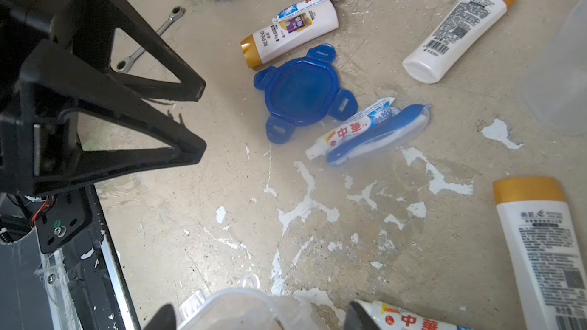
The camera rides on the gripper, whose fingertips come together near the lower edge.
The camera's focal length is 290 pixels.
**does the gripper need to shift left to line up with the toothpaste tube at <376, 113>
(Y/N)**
N

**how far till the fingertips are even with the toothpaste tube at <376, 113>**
21.1 cm in the pointing direction.

